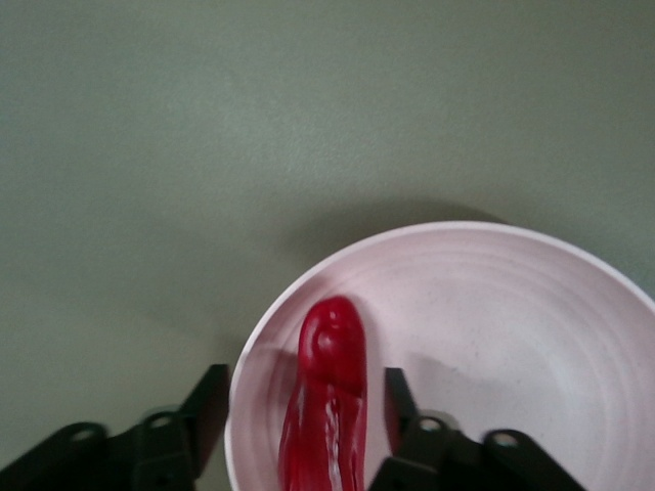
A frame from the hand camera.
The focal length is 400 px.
Range to the pink plate at (512, 339)? 6.9 in
How far would I have to move to get from the chili pepper at (328, 393) to the pink plate at (512, 339) in a straight line? 3.3 in
distance from point (428, 382) to point (472, 402)? 0.9 in
Need depth of the chili pepper at (328, 393) from the camera. 6.3 in
